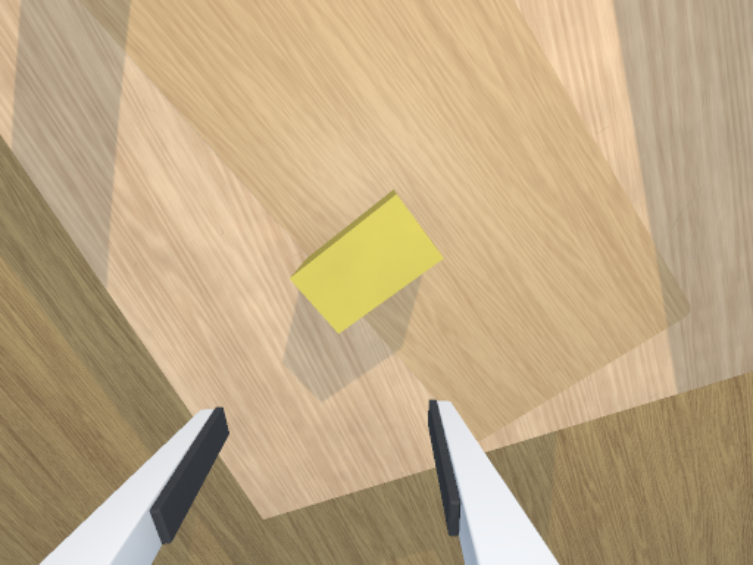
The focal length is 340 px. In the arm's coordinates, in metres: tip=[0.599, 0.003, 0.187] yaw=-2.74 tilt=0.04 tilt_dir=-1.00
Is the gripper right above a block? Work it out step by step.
Block: at (366, 262)
Where the gripper would land: (358, 270)
Offset right in the image: about 0.007 m
Offset up in the image: about 0.006 m
Image right, in the arm's axes = (cos(yaw), sin(yaw)) = (cos(-2.74), sin(-2.74)) = (-0.920, -0.391)
Image up, in the arm's axes = (-sin(yaw), cos(yaw)) = (0.391, -0.920)
Move = offset right * image right + offset up * image up = 0.007 * (-0.920, -0.391) + 0.006 * (0.391, -0.920) = (-0.004, -0.008) m
Target = tip + move = (0.599, 0.003) + (-0.004, -0.008) = (0.595, -0.005) m
Distance to move = sqrt((-0.004)^2 + (-0.008)^2) = 0.009 m
Lined up (within 0.02 m)? 0.009 < 0.02, so yes
